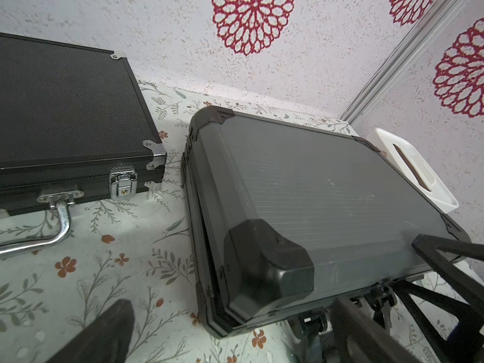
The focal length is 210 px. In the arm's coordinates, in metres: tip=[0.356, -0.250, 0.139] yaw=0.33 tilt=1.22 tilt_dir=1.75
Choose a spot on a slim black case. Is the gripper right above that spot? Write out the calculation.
Slim black case: at (40, 108)
Going straight down, the gripper lands at: (182, 349)
Gap right in the image ~ -0.178 m
Gap up in the image ~ 0.169 m
Image right, in the arm's axes = (cos(yaw), sin(yaw)) = (cos(0.33), sin(0.33)) = (0.946, 0.324)
Image up, in the arm's axes = (-sin(yaw), cos(yaw)) = (-0.324, 0.946)
Move = gap right * image right + gap up * image up = -0.178 * (0.946, 0.324) + 0.169 * (-0.324, 0.946) = (-0.223, 0.102) m
Target = tip + move = (0.356, -0.250) + (-0.223, 0.102) = (0.133, -0.148) m
Length of the move = sqrt((-0.223)**2 + 0.102**2) = 0.245 m
Lined up (within 0.02 m)? 0.245 >= 0.02, so no
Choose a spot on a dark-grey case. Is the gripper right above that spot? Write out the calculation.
Dark-grey case: at (327, 197)
Going straight down, the gripper lands at: (182, 349)
Gap right in the image ~ 0.097 m
Gap up in the image ~ 0.100 m
Image right, in the arm's axes = (cos(yaw), sin(yaw)) = (cos(0.33), sin(0.33)) = (0.946, 0.324)
Image up, in the arm's axes = (-sin(yaw), cos(yaw)) = (-0.324, 0.946)
Move = gap right * image right + gap up * image up = 0.097 * (0.946, 0.324) + 0.100 * (-0.324, 0.946) = (0.059, 0.126) m
Target = tip + move = (0.356, -0.250) + (0.059, 0.126) = (0.415, -0.124) m
Length of the move = sqrt(0.059**2 + 0.126**2) = 0.139 m
Lined up (within 0.02 m)? 0.139 >= 0.02, so no
